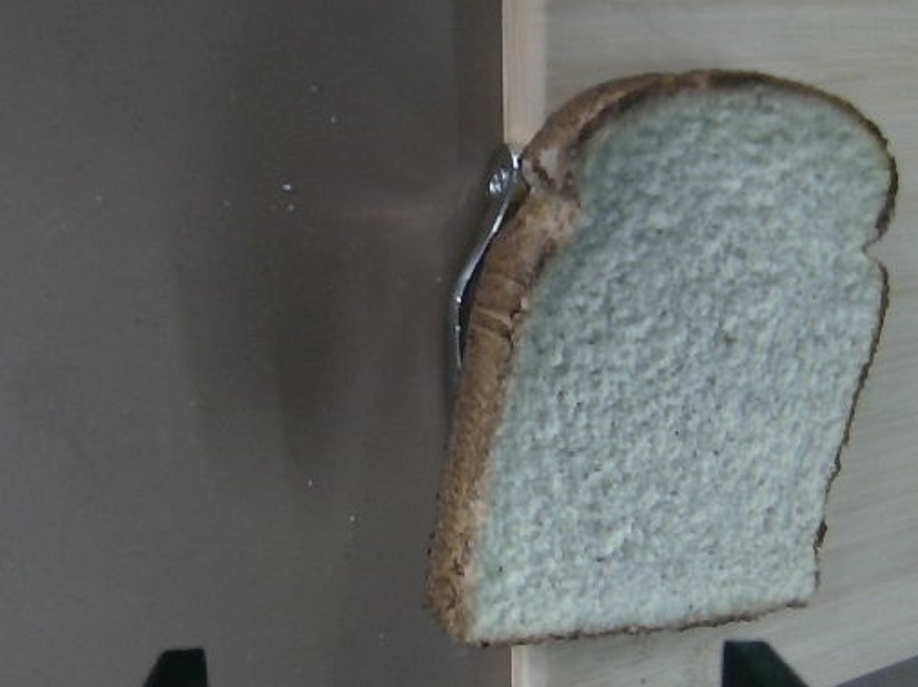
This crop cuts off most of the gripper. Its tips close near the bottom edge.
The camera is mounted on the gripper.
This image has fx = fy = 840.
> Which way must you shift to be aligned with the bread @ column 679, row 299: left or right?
Right
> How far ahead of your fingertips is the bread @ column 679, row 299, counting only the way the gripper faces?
1.4 inches
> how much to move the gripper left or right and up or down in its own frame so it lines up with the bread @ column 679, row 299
2.0 inches right, 2.6 inches up
